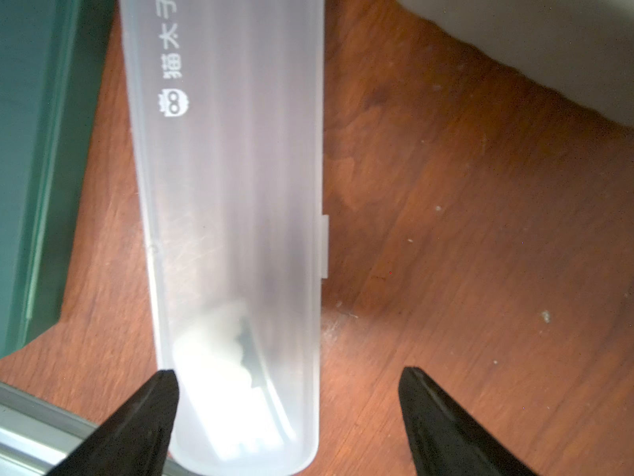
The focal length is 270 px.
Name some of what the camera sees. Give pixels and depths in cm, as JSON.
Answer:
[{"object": "frosted pencil case", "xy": [235, 206], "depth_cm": 11.7}]

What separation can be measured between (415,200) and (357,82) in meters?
0.055

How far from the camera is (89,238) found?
0.118 meters

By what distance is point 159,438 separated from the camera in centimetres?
8.0

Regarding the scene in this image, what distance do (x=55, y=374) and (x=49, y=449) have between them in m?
0.049

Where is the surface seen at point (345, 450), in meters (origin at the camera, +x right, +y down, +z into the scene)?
(0.015, 0.109, 0.150)

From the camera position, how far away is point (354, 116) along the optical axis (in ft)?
0.384

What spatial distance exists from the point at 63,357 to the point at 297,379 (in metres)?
0.122

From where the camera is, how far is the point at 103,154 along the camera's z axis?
4.40 inches

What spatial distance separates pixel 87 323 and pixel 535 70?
0.746 ft

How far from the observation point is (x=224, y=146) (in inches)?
4.40

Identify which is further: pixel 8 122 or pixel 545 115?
pixel 545 115

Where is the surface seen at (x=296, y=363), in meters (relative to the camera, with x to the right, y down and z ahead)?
(-0.011, 0.059, 0.135)

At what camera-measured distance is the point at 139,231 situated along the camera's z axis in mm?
119

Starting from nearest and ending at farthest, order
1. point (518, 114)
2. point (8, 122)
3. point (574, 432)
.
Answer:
point (8, 122), point (518, 114), point (574, 432)

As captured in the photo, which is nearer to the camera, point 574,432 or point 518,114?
point 518,114

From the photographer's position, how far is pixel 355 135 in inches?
4.67

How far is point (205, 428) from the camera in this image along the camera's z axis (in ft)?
0.448
